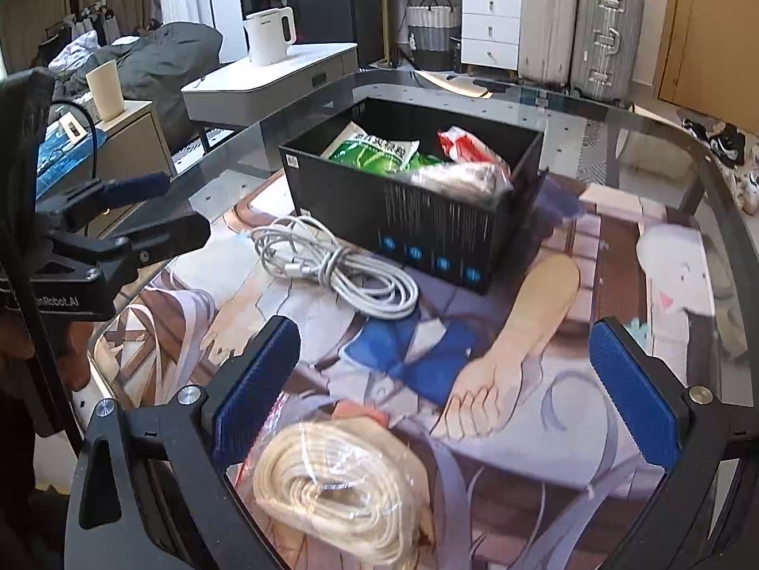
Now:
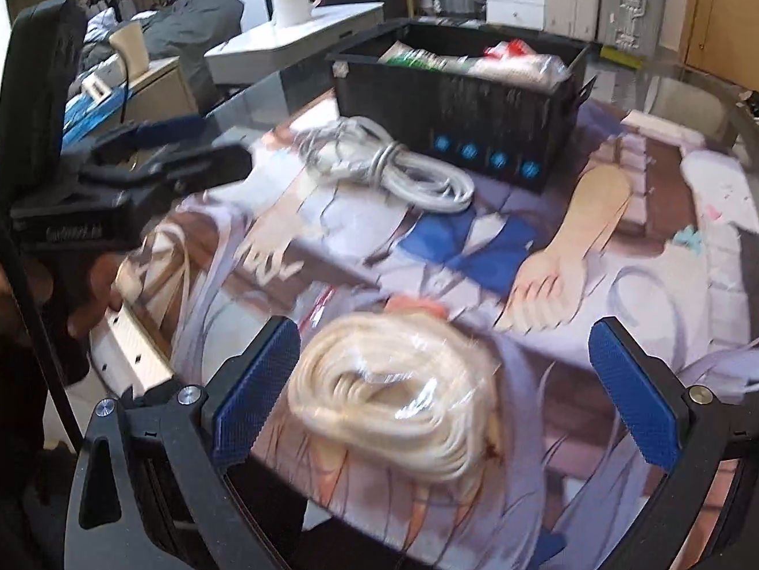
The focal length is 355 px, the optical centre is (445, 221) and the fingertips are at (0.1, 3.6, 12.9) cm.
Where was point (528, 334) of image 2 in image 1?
[461, 441]
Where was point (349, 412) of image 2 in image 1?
[303, 507]
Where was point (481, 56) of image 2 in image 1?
[433, 142]
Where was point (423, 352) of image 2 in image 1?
[362, 463]
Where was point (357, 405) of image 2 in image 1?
[309, 502]
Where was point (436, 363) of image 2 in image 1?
[373, 474]
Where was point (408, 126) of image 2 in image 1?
[356, 225]
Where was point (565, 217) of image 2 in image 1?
[507, 319]
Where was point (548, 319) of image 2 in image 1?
[481, 427]
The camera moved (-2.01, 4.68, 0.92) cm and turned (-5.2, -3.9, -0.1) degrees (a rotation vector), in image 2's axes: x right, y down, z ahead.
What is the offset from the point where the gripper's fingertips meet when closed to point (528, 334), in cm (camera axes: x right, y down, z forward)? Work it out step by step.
Match in image 1: (461, 441)
Lens distortion: too large to triangulate
Depth ~ 16.0 cm
Right of the camera ~ 4.0 cm
Down from the camera ~ 5.4 cm
From the fingertips = (right, down, depth) - fingertips = (4.0, 5.4, 16.0) - (0.1, 3.6, 12.9) = (3.9, 1.8, 3.1) cm
Between the fingers? no
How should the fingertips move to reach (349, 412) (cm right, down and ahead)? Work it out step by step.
Match in image 1: (303, 507)
Lens distortion: too large to triangulate
Depth ~ 11.6 cm
Right of the camera ~ -3.6 cm
Down from the camera ~ 7.2 cm
From the fingertips = (right, down, depth) - fingertips = (-3.6, 7.2, 11.6) - (0.1, 3.6, 12.9) = (-3.7, 3.6, -1.3) cm
Between the fingers? no
